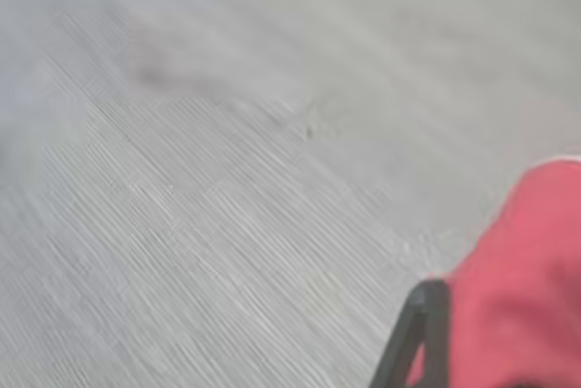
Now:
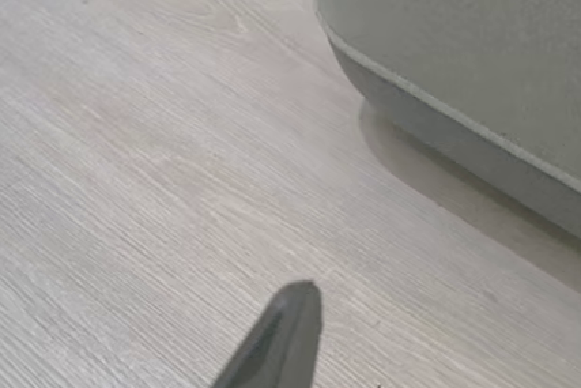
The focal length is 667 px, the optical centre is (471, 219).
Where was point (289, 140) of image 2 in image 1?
[570, 22]
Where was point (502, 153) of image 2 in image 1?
out of view
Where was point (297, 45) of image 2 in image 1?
out of view
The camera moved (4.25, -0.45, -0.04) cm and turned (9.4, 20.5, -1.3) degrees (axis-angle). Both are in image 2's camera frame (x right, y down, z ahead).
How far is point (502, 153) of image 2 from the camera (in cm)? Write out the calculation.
Match in image 1: out of view, so can't triangulate
Estimated depth: about 51.7 cm
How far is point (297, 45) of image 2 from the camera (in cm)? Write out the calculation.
Match in image 1: out of view, so can't triangulate
Estimated depth: about 73.2 cm
